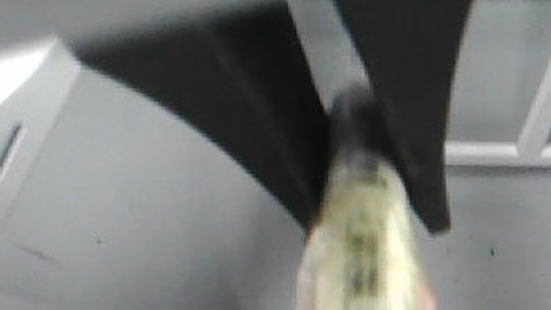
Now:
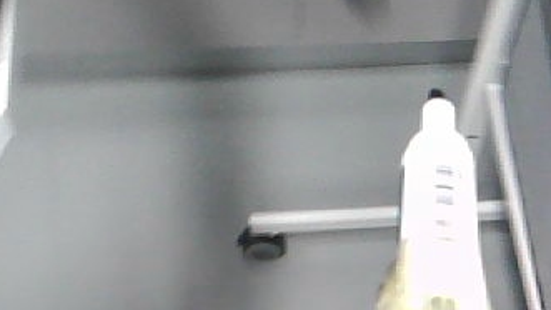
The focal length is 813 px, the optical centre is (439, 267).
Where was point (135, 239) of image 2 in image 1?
[209, 155]
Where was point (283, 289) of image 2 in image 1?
hidden
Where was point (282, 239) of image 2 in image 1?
hidden
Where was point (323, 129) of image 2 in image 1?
hidden
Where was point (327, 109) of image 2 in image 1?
hidden
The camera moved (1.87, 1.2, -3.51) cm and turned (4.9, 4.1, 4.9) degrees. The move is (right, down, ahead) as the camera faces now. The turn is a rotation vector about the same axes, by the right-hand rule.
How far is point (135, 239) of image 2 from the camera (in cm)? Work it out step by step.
Match in image 1: (209, 155)
Lens distortion: small
Corrected for the turn = (209, 155) rotated by (-4.9, -4.1, -4.9) degrees = (141, 246)
Parallax in y = 246 − 239 = 7 px, too small to triangulate
Estimated depth ≈ 119.4 cm
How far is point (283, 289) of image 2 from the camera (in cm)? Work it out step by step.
Match in image 1: hidden, so can't triangulate
Estimated depth ≈ 118.6 cm
